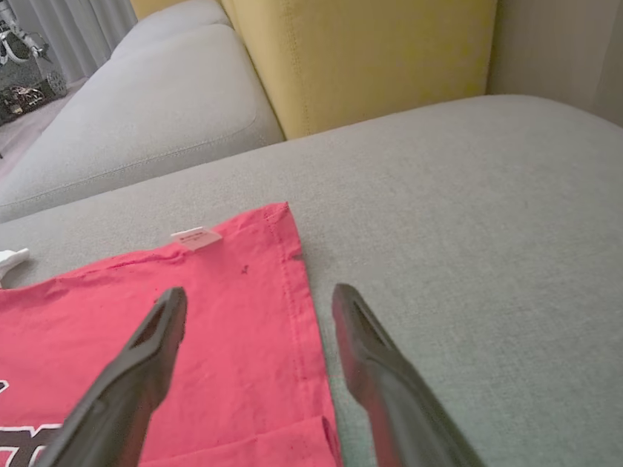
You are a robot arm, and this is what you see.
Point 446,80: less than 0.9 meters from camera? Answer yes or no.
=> yes
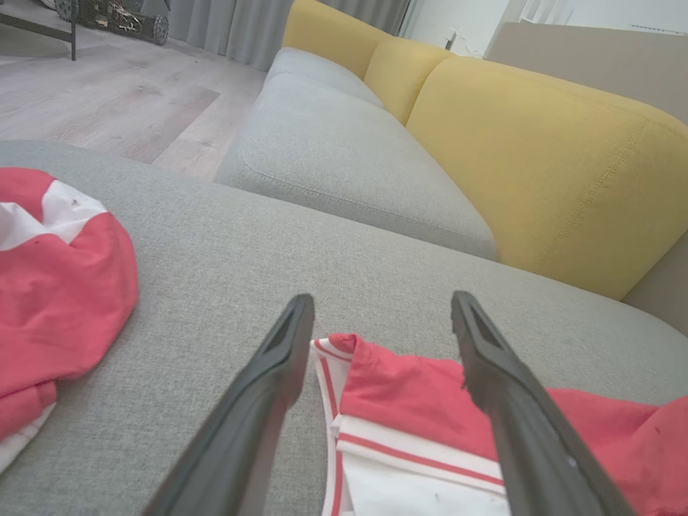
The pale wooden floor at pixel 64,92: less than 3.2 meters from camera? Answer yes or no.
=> yes
